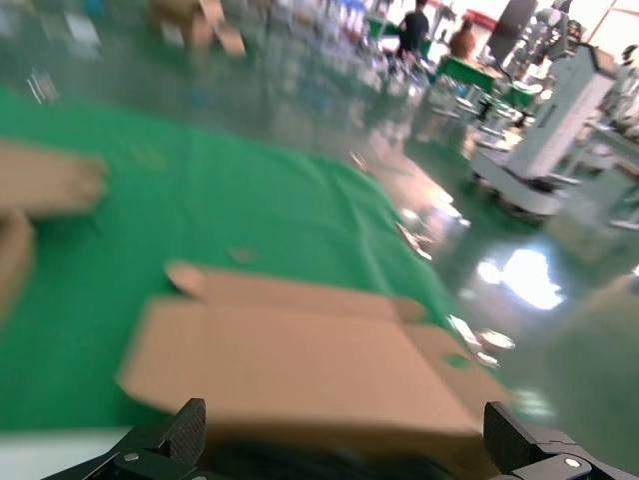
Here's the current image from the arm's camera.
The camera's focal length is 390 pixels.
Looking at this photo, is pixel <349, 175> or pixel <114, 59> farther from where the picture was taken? pixel <114, 59>
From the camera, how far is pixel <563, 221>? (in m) 3.50 metres
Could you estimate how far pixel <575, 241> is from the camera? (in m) 3.26 metres
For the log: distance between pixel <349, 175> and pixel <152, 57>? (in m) 3.43 metres
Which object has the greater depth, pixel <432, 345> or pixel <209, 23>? pixel <209, 23>
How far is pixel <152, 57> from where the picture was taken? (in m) 3.45 metres
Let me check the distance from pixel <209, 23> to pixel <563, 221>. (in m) 3.89 metres
